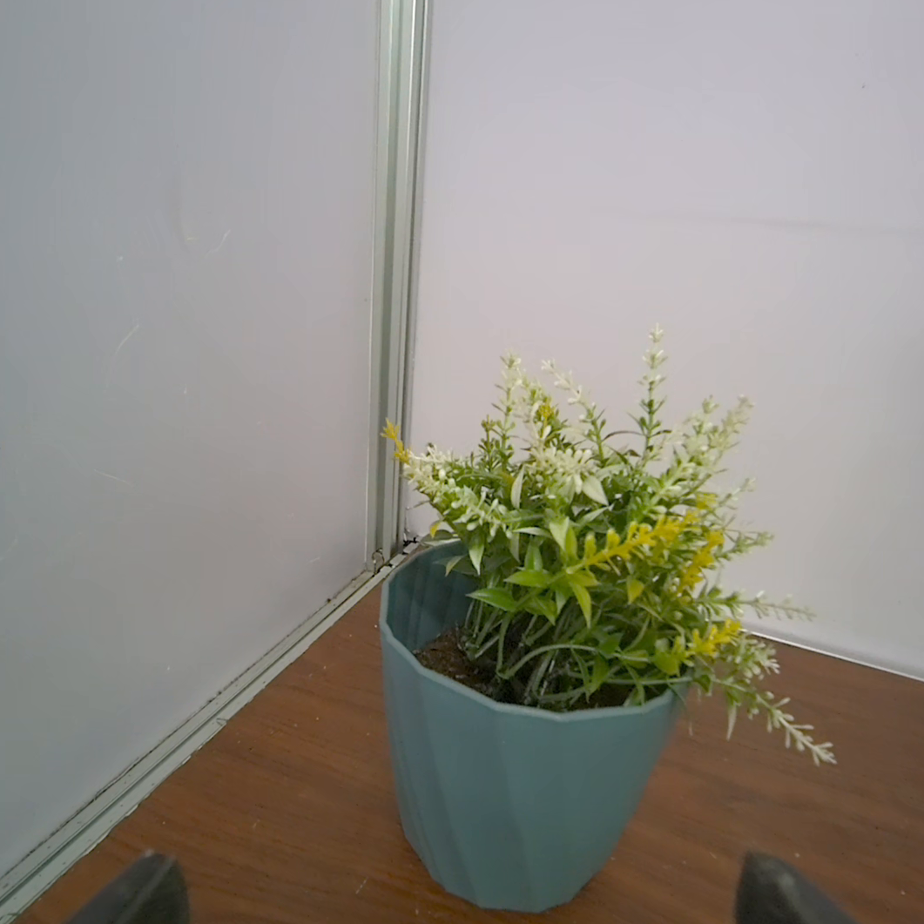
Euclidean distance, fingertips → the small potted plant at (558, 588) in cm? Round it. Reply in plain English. Distance from the claw tips to the small potted plant is estimated at 11 centimeters.
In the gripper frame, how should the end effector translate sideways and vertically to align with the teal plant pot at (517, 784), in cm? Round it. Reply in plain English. In the gripper's own frame, pointing the fingers straight at the teal plant pot at (517, 784) calls for a shift of 2 centimeters right and 8 centimeters down.
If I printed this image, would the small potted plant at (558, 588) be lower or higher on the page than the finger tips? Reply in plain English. The small potted plant at (558, 588) is higher in the image.
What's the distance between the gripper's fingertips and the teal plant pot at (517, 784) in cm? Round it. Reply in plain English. From the fingertips, the distance to the teal plant pot comes to 13 centimeters.
